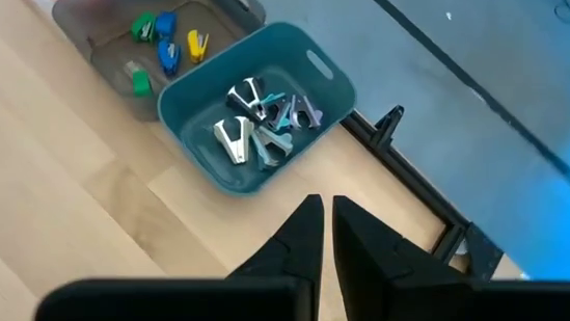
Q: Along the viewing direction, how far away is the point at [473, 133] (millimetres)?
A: 1625 mm
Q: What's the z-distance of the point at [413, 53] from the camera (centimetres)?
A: 169.5 cm
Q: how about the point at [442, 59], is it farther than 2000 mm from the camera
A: No
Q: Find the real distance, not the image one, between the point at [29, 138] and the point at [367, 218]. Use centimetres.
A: 42.1 cm
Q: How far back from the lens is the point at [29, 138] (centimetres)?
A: 37.8 cm
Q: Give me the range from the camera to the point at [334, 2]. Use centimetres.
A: 168.1 cm
